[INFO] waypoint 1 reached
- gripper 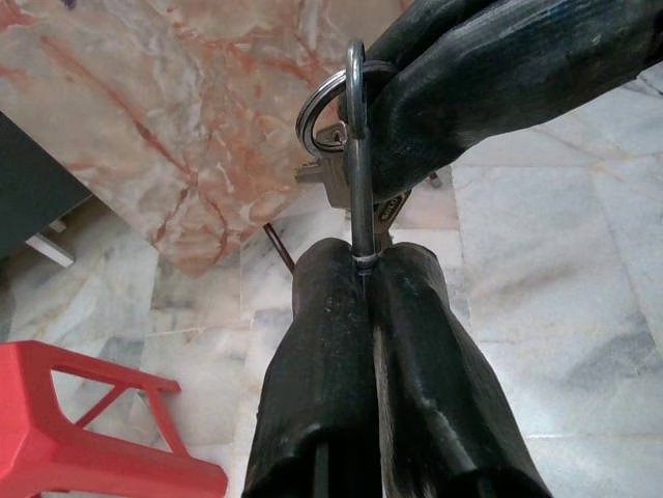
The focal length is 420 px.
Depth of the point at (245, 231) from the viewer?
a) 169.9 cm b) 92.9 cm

b

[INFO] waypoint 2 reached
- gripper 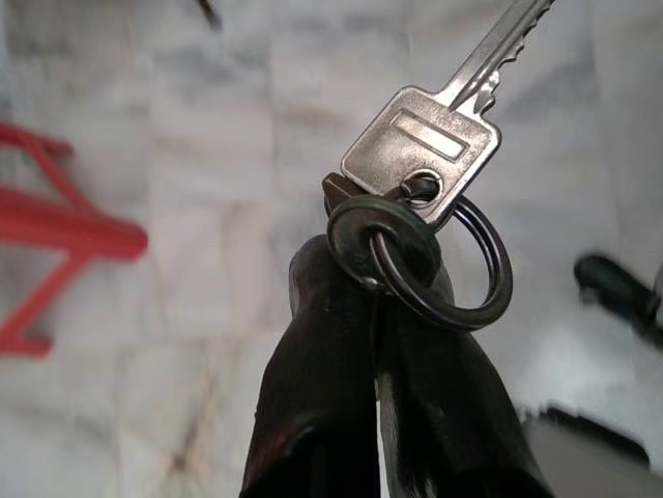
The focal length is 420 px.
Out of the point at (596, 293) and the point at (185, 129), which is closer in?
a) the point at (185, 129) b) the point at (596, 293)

b

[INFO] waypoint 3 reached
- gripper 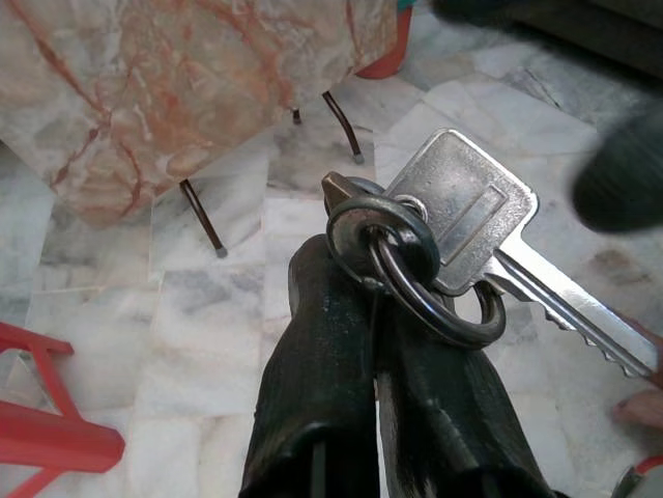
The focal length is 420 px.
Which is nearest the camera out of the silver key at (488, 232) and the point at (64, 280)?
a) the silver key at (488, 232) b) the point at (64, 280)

a

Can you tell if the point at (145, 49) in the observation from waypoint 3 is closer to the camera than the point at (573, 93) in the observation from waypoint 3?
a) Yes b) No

a

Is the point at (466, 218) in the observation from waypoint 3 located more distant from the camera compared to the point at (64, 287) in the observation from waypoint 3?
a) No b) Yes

a

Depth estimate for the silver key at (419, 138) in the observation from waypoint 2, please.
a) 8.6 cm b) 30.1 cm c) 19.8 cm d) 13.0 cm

a

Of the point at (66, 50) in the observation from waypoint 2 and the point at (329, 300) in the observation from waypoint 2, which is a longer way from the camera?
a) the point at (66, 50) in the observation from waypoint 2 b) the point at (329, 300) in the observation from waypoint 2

a

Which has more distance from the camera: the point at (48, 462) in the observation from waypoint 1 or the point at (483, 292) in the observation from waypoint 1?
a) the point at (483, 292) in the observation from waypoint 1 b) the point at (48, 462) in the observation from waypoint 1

a

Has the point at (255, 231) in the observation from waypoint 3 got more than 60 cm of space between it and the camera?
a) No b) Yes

b

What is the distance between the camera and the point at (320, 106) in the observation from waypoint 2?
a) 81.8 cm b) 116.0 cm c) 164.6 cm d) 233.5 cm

a

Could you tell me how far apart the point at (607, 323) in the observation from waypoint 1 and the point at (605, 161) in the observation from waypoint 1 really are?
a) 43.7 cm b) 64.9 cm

a

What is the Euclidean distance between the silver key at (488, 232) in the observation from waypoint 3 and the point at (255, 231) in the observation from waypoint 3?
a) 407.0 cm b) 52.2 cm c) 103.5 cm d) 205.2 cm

c

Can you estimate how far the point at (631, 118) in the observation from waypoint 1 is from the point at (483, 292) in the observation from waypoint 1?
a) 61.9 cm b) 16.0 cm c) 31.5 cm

a

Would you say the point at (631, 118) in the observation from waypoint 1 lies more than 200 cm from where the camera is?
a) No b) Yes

a

